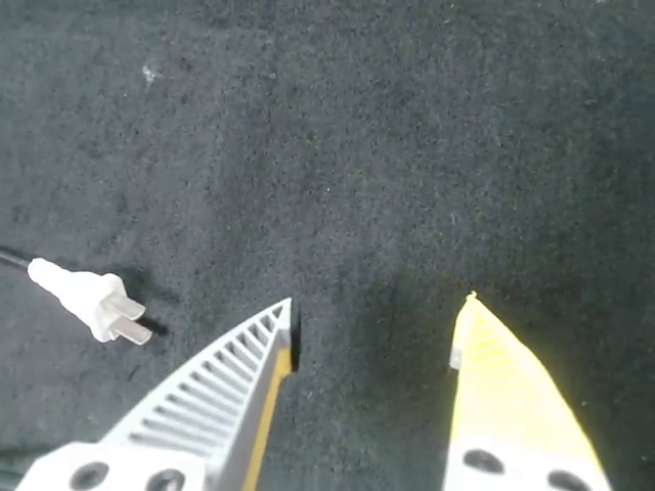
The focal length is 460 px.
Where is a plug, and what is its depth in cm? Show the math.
Location: (87, 305)
Edges: (76, 315), (114, 274)
Size in pixels = √((114 − 76)² + (315 − 274)²) = 56 px
Actual size ≈ 2.0 cm
Depth = focal length × actual size / size in pixels = 460 × 2.0 / 56 = 16.4 cm
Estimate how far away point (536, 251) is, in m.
0.160
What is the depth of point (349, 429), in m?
0.158
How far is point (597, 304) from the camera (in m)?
0.156
